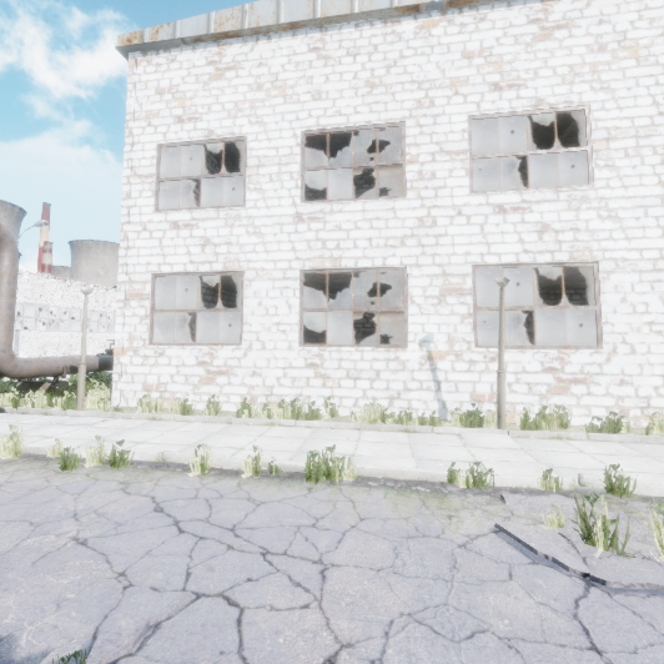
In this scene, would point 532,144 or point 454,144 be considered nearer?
point 454,144

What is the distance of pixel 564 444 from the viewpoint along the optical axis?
26.3ft

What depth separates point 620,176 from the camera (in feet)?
32.3

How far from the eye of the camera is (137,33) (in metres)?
11.5

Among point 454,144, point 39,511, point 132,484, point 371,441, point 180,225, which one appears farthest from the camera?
point 180,225

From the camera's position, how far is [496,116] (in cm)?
1031

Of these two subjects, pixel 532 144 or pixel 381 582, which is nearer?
pixel 381 582

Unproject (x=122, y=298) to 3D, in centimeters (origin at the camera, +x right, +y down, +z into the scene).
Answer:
(-627, -101, 1160)

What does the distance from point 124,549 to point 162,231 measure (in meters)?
9.74

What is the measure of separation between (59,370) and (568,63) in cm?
1750

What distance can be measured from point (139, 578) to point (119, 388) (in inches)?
373

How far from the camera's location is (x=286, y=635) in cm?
274

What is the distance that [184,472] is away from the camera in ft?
19.4

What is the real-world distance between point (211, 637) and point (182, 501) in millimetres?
2415

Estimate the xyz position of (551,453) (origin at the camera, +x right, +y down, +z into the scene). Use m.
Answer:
(3.82, 2.11, 7.37)

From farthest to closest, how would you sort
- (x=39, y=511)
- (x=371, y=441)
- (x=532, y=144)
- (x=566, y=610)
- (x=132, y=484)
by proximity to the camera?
(x=532, y=144) → (x=371, y=441) → (x=132, y=484) → (x=39, y=511) → (x=566, y=610)

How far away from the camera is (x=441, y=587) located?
334cm

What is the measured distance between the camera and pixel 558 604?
3178mm

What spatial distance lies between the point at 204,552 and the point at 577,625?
2.95 metres

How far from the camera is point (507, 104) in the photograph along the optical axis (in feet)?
33.6

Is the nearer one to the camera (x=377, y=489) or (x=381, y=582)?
(x=381, y=582)

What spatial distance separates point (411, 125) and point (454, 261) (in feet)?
12.8

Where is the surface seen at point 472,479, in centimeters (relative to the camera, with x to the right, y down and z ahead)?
(186, 196, 559)
